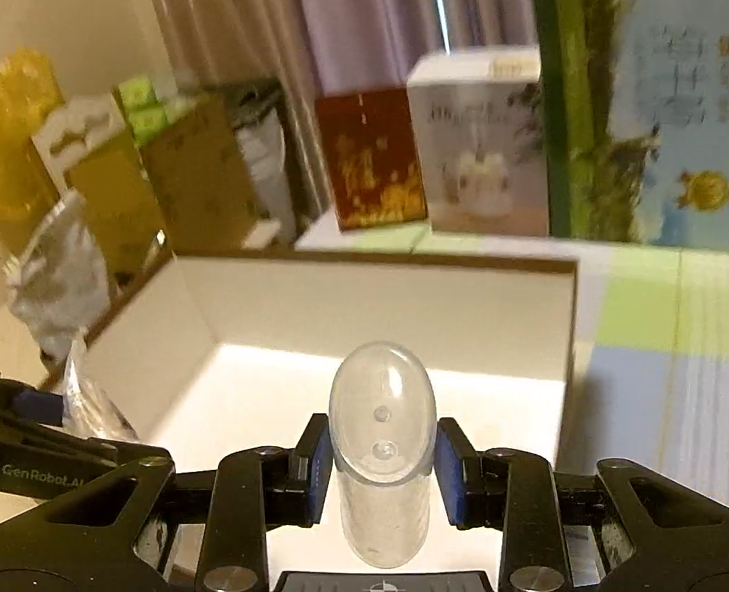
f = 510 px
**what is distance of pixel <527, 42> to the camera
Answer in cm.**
122.5cm.

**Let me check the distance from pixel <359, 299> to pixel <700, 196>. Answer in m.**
0.348m.

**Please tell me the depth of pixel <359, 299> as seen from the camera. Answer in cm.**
39.7cm.

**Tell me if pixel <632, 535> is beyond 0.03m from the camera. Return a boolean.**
True

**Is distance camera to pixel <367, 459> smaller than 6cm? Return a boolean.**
False

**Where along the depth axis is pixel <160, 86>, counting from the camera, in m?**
1.245m.

